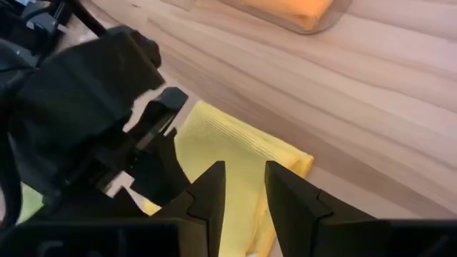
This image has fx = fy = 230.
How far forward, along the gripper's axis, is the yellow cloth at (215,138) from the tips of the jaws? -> 139 mm.
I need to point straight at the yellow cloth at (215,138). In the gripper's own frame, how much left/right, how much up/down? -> Left: 23 mm, down: 43 mm.
